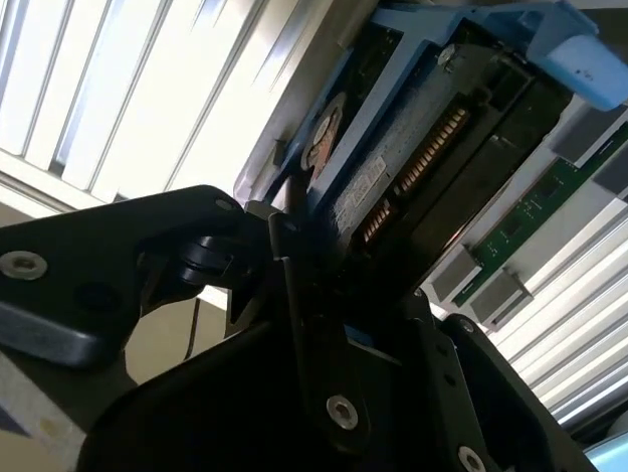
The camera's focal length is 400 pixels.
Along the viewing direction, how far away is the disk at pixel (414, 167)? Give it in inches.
Approximately 3.9 in.
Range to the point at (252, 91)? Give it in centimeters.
It's roughly 21.6 cm from the lens.
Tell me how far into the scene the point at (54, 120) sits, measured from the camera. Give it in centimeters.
Its depth is about 22.6 cm.
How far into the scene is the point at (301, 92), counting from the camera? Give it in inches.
About 8.2 in from the camera.
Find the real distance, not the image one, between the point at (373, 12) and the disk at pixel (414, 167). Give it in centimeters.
Estimated: 11.1 cm.
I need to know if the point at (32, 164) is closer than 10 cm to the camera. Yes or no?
no
